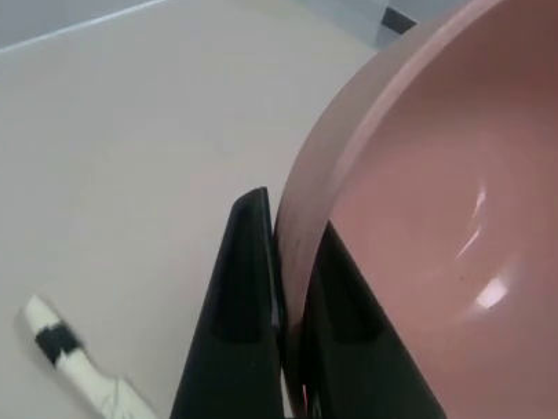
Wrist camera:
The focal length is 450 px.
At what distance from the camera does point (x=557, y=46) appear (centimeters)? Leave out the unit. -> 12.3
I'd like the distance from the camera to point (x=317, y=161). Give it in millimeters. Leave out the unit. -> 89
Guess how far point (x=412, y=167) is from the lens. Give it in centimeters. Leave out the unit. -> 13.9
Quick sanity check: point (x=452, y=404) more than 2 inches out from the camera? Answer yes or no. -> yes
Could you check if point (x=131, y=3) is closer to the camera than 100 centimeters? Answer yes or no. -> yes
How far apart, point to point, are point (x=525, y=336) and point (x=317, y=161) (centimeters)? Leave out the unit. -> 10.8
